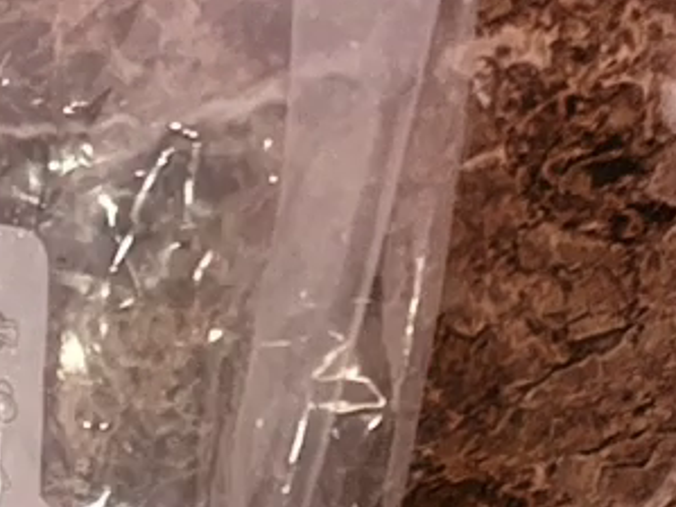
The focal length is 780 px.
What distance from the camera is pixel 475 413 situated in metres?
0.096

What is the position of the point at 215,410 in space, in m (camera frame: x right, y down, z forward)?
(-0.016, 0.021, 0.101)

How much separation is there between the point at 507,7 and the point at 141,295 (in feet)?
0.203

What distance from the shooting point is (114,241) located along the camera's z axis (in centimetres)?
10.4

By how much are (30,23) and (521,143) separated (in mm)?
72

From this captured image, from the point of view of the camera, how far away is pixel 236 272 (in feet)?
0.330

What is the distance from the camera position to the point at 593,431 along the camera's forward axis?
0.304ft

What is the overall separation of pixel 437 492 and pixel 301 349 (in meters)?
0.026

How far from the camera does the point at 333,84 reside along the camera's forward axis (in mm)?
98

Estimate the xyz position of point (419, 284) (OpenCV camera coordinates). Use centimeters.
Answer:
(1.0, 0.4, 9.7)

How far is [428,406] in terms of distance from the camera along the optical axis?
3.80 inches

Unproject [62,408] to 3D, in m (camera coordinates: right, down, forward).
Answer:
(-0.040, 0.022, 0.106)

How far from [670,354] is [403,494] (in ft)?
0.127

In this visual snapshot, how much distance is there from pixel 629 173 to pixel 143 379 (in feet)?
0.229

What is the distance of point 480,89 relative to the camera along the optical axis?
0.095 meters

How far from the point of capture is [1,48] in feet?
0.353

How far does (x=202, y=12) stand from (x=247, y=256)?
3.4 centimetres

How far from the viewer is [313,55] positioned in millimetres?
99
